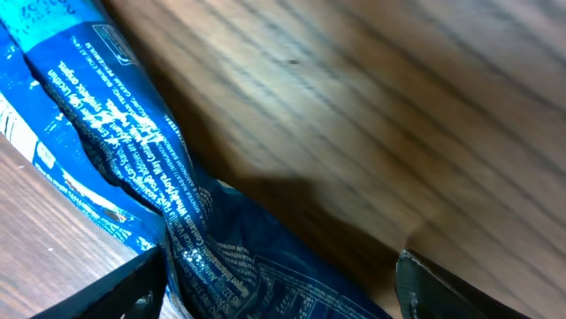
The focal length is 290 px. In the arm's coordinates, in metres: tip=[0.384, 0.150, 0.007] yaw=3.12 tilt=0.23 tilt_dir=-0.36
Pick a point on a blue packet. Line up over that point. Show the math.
Blue packet: pixel (246, 273)
Spot straight below the gripper: (279, 263)
Error right in the image ≈ -0.010 m
Error up in the image ≈ -0.001 m
Image right, in the arm's axes = (cos(yaw), sin(yaw)) = (cos(3.12), sin(3.12)) = (-1.000, 0.022)
Image up, in the arm's axes = (-sin(yaw), cos(yaw)) = (-0.022, -1.000)
Move = error right × image right + error up × image up = -0.010 × (-1.000, 0.022) + (-0.001) × (-0.022, -1.000) = (0.010, 0.001) m
Goal = tip + move = (0.384, 0.150) + (0.010, 0.001) = (0.394, 0.151) m
Length of the move = √(0.010² + 0.001²) = 0.010 m
Lined up before the move (within 0.02 m)? 0.010 < 0.02, so yes
